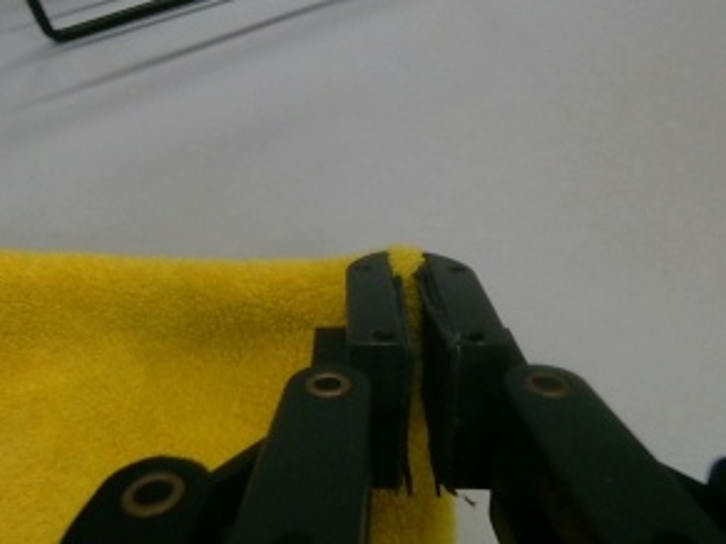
Quick one: pixel column 433, row 68 or pixel column 58, row 344, which is farther out from the camera? pixel column 433, row 68
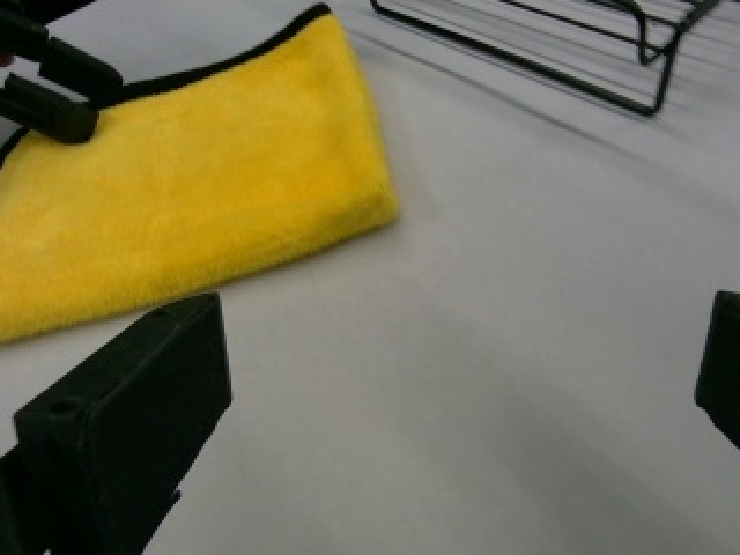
Quick one: pixel column 731, row 394 or pixel column 202, row 107, which is farther out from the camera? pixel column 202, row 107
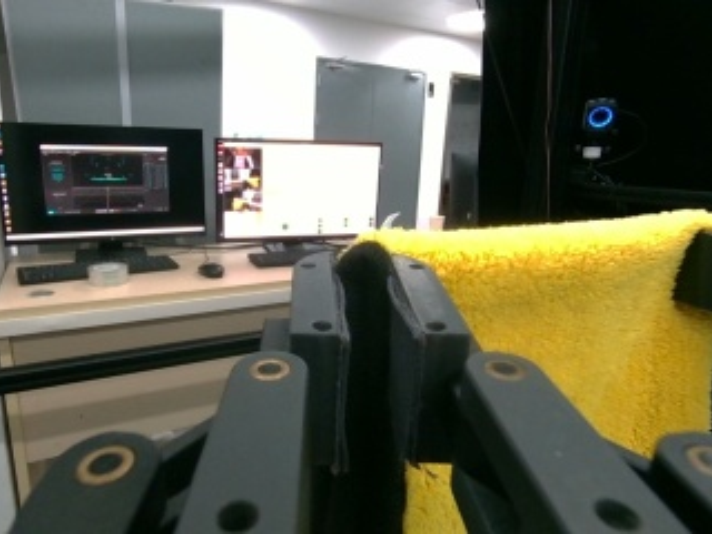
Quick one: pixel column 486, row 470 or pixel column 341, row 52, which is farther out from the camera? pixel column 341, row 52
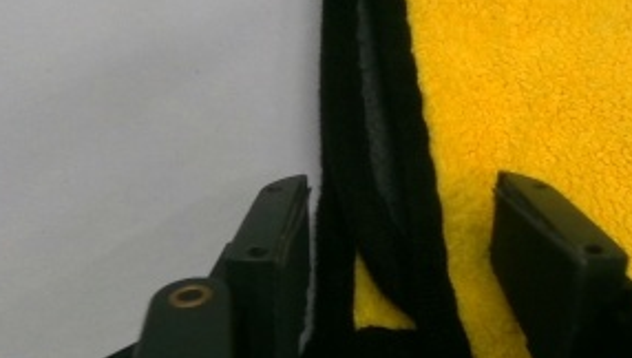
Quick one: pixel column 414, row 275 or pixel column 527, row 107, which is farther out from the camera? pixel column 527, row 107
